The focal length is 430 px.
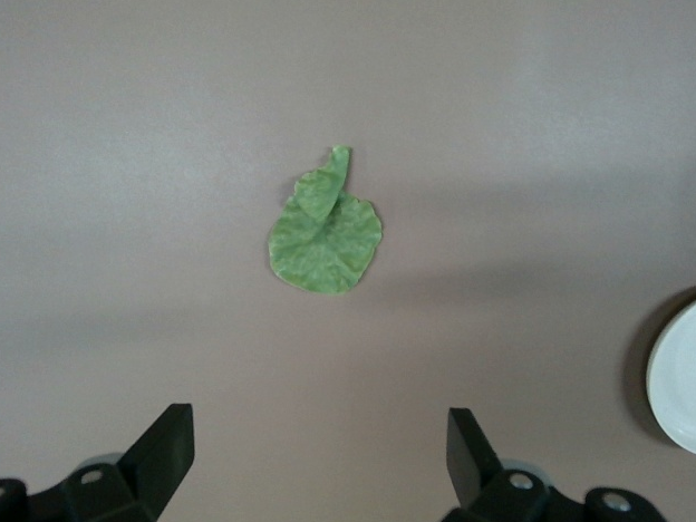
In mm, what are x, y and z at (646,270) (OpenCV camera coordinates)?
(315, 10, 452)

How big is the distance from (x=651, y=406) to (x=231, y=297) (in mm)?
462

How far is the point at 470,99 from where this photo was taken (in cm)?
41.7

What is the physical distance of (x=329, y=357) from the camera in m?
0.462

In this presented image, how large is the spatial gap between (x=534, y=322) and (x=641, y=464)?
0.737 feet

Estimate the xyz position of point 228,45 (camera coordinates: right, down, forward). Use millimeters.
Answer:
(-112, -202, 404)

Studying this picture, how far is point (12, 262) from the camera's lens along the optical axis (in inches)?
17.17

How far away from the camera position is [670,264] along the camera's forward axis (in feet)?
1.483

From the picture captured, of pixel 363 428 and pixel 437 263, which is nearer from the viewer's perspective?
pixel 437 263

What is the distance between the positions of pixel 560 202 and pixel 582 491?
0.342 m

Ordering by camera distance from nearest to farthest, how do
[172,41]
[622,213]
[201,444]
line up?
[172,41] → [622,213] → [201,444]

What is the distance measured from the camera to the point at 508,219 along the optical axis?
43.9cm

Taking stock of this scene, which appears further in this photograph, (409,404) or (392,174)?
(409,404)

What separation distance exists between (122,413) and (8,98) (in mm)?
335

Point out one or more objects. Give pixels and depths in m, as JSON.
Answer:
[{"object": "leaf", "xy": [325, 233], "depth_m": 0.433}]

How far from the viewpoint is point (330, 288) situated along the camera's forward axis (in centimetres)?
43.9

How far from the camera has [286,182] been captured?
1.405 feet

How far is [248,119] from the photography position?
41.6 cm
